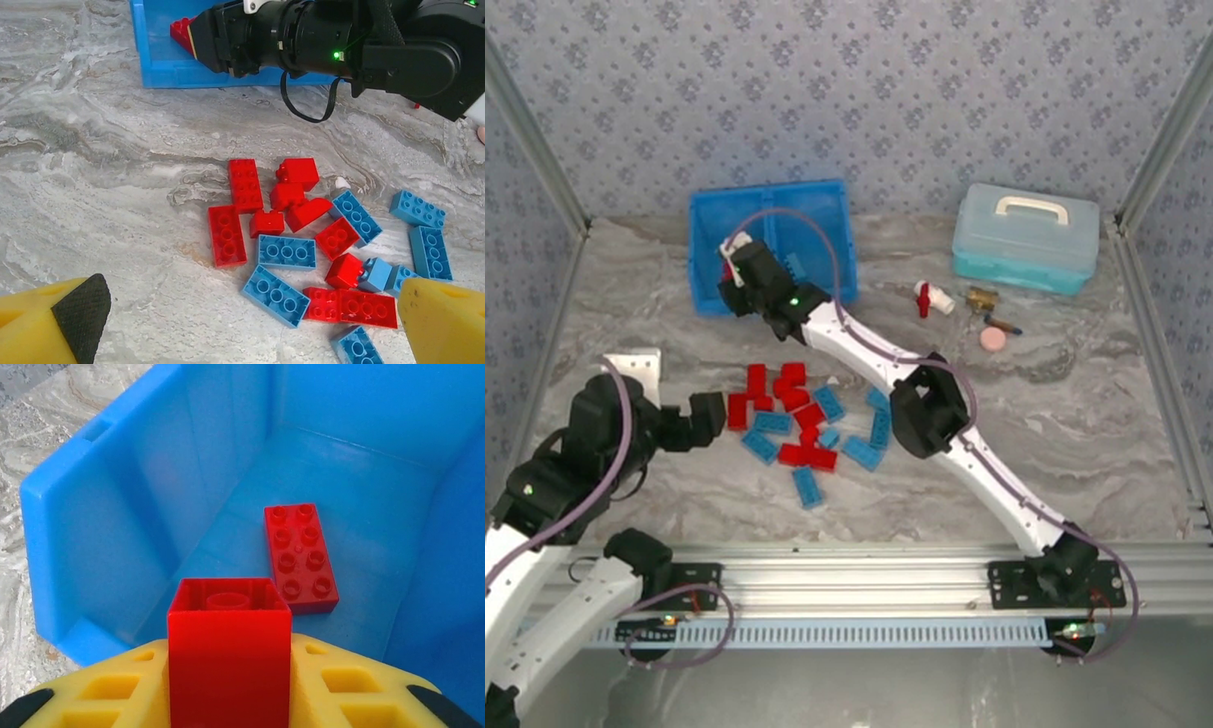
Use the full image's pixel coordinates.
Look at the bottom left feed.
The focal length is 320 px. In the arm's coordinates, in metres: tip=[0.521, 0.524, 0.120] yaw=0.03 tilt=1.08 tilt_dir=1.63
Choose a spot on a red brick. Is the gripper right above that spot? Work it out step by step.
Red brick: at (228, 651)
Spot straight below the gripper: (228, 653)
Gap right in the image ~ 0.002 m
Gap up in the image ~ -0.005 m
Image right, in the arm's axes = (cos(yaw), sin(yaw)) = (cos(0.03), sin(0.03)) = (1.000, 0.030)
Image up, in the arm's axes = (-sin(yaw), cos(yaw)) = (-0.030, 1.000)
Move = gap right * image right + gap up * image up = 0.002 * (1.000, 0.030) + (-0.005) * (-0.030, 1.000) = (0.002, -0.005) m
Target = tip + move = (0.521, 0.524) + (0.002, -0.005) = (0.523, 0.519) m
Distance to move = sqrt(0.002**2 + (-0.005)**2) = 0.005 m
Lined up (within 0.02 m)? 0.005 < 0.02, so yes
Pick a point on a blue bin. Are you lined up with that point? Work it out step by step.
Blue bin: at (85, 524)
Spot straight below the gripper: (228, 653)
Gap right in the image ~ -0.048 m
Gap up in the image ~ 0.041 m
Image right, in the arm's axes = (cos(yaw), sin(yaw)) = (cos(0.03), sin(0.03)) = (1.000, 0.030)
Image up, in the arm's axes = (-sin(yaw), cos(yaw)) = (-0.030, 1.000)
Move = gap right * image right + gap up * image up = -0.048 * (1.000, 0.030) + 0.041 * (-0.030, 1.000) = (-0.049, 0.040) m
Target = tip + move = (0.521, 0.524) + (-0.049, 0.040) = (0.472, 0.564) m
Distance to move = sqrt((-0.049)**2 + 0.040**2) = 0.063 m
Lined up (within 0.02 m)? 0.063 >= 0.02, so no
